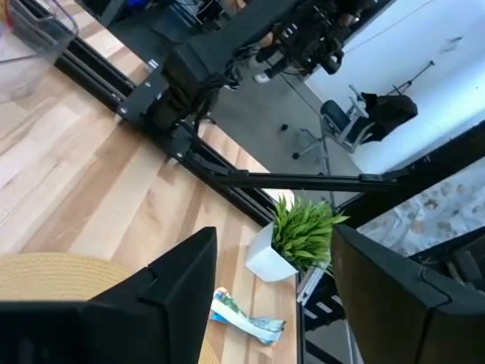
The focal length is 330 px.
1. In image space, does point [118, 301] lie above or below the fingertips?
In the shot, point [118, 301] is below the fingertips.
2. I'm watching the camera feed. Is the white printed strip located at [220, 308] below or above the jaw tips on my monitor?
The white printed strip located at [220, 308] appears below the jaw tips in the image.
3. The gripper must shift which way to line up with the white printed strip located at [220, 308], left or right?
Left, no doubt.
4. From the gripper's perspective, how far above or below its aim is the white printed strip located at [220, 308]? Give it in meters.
A correction of 0.238 meters down.
